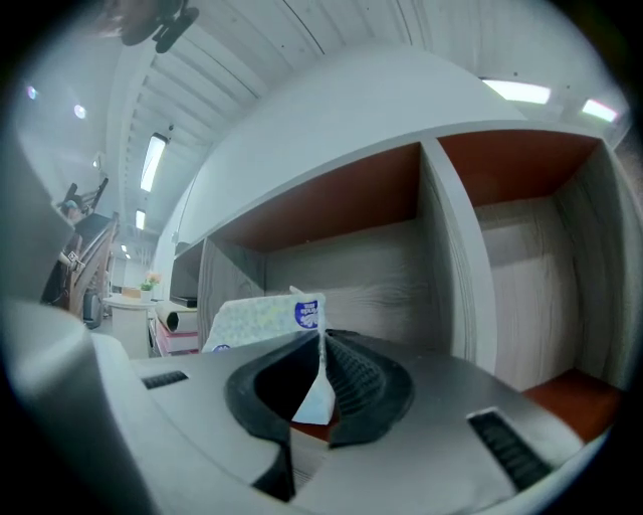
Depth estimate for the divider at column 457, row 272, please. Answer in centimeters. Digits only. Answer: 8.0
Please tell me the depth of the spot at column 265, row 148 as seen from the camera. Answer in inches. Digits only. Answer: 19.3
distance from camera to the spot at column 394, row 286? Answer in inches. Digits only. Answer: 7.5
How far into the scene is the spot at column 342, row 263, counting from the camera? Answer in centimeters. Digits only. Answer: 23.4
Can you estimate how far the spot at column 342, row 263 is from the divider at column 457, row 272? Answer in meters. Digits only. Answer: 0.165
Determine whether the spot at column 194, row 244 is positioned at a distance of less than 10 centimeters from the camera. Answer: Nope
